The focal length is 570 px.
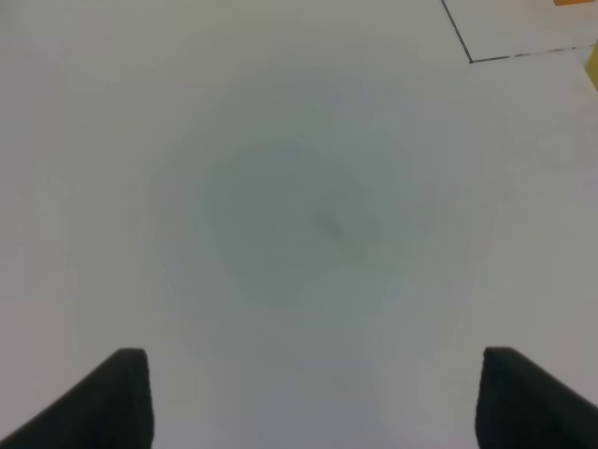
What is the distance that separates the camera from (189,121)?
49.6cm

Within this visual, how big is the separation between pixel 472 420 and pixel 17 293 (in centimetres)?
31.7

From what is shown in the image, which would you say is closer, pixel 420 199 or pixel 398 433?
pixel 398 433

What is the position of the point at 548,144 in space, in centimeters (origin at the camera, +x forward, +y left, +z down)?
(45.8, -20.1, -6.1)

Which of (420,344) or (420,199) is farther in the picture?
(420,199)

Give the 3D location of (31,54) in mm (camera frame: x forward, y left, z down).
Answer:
(560, 260, -162)

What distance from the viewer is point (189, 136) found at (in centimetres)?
48.6

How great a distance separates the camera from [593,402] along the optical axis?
34.5 cm

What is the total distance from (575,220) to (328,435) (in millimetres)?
236

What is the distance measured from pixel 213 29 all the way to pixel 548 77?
1.034 ft

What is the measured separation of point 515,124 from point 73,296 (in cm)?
36.9

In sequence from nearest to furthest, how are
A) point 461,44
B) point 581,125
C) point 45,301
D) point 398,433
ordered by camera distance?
1. point 398,433
2. point 45,301
3. point 581,125
4. point 461,44

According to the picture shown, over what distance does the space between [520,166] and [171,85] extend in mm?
311

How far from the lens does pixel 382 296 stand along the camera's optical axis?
391 mm

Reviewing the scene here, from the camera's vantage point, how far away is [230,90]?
0.515 m

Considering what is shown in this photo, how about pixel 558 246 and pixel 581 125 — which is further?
pixel 581 125

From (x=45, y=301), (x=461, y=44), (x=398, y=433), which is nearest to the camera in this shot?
(x=398, y=433)

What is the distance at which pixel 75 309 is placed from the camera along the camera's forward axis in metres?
0.398

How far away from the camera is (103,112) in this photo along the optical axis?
1.664 ft

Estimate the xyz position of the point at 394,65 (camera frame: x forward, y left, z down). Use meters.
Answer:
(0.520, -0.088, -0.141)

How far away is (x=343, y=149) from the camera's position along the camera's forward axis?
18.42 inches

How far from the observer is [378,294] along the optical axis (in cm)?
39.2

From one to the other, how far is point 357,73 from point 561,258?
9.35 inches
